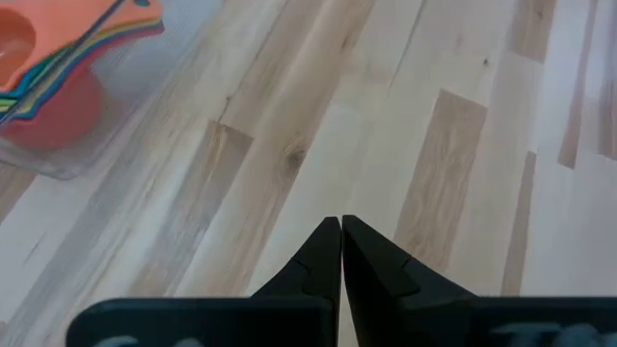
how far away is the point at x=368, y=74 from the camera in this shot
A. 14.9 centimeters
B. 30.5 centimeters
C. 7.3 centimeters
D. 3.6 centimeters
B.
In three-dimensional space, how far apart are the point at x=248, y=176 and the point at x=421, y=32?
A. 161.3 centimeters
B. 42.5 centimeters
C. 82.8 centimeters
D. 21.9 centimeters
D.
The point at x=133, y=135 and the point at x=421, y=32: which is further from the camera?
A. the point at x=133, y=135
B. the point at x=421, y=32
B.
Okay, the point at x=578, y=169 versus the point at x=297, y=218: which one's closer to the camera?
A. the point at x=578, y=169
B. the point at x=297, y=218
B.
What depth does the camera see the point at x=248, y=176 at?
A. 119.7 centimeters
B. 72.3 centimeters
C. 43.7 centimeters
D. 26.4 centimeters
D.
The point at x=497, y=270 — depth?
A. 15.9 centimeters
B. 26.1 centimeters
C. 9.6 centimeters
B.
